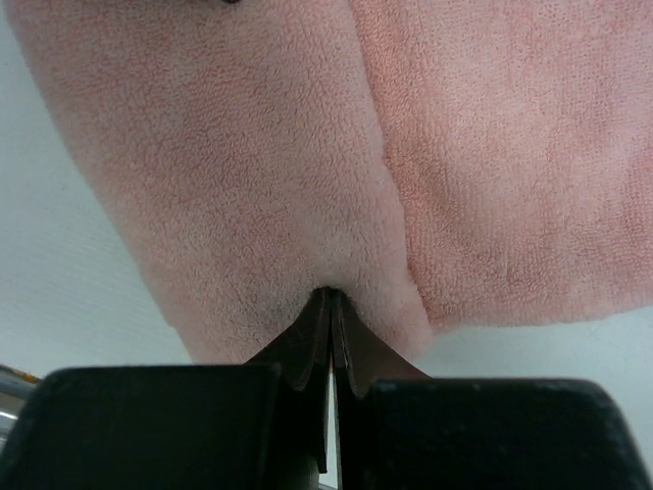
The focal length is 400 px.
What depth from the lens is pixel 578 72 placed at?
0.389ft

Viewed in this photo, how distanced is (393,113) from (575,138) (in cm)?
5.8

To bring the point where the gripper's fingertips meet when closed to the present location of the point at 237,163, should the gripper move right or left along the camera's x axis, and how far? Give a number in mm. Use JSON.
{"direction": "left", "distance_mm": 30}

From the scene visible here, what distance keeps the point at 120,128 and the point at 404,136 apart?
8.9cm

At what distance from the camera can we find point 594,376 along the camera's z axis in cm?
19.0

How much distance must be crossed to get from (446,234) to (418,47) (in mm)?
57

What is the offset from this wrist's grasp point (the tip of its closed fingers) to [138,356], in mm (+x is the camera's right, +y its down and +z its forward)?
(-89, 31, 34)

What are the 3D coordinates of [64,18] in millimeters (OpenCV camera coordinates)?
(-78, -67, 114)

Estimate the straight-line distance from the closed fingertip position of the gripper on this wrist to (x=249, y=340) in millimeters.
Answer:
35

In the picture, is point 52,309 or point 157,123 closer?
point 157,123

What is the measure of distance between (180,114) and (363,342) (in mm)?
90

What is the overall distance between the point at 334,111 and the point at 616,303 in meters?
0.111

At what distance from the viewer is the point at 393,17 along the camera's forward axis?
0.113 metres

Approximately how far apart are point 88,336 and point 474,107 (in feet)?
0.602

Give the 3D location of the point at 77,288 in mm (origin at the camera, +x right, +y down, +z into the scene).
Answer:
(-110, 16, 170)

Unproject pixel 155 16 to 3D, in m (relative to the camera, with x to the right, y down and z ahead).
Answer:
(-0.051, -0.067, 0.114)

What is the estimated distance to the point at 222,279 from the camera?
0.469ft

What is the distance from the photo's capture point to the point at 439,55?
0.117m

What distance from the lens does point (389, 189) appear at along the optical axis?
0.418 feet

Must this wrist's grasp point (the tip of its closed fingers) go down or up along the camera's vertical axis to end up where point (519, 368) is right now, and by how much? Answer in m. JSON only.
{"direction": "down", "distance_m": 0.037}

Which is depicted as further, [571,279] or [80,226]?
[80,226]

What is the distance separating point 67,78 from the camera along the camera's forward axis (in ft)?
0.396

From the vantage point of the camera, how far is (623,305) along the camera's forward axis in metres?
0.131

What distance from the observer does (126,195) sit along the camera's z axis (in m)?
0.135
